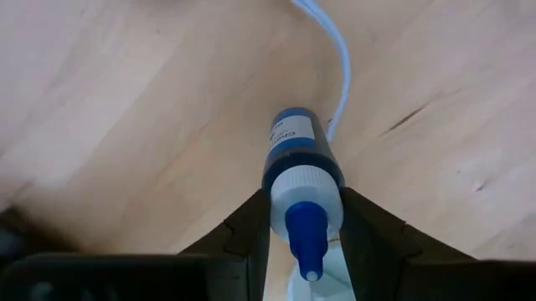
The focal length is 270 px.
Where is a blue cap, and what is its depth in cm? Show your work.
Position in the image: (306, 238)
Edge pixels: (306, 201), (306, 279)
Apparent size = 279 - 201 = 78 px
Actual size ≈ 2.4 cm
Distance = focal length * actual size / apparent size = 270 * 2.4 / 78 = 8.3 cm
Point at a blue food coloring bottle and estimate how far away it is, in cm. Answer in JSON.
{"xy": [299, 150], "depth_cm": 10.8}
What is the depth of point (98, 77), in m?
0.18
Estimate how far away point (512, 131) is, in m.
0.20
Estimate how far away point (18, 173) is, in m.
0.21
